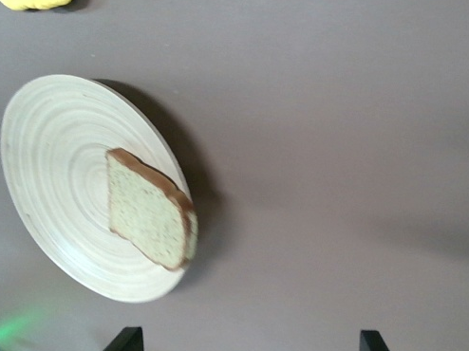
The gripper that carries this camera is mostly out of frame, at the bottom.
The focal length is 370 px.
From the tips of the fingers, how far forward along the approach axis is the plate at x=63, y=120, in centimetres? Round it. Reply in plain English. Measured along the approach axis, the fingertips are short of the plate at x=63, y=120 by 30cm.
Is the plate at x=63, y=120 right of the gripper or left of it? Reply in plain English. The side of the gripper that the plate at x=63, y=120 is on is the left.
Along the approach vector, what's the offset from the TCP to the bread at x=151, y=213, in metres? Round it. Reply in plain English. The approach-axis offset between the TCP and the bread at x=151, y=213 is 0.26m.
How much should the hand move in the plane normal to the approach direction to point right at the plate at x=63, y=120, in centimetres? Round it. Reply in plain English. Aligning the claw with the plate at x=63, y=120 in the gripper's own frame takes 25cm left and 13cm up.
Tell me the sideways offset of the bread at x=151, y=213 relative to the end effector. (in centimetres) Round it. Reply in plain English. The lateral shift required before the jaws line up with the bread at x=151, y=213 is 13cm left.
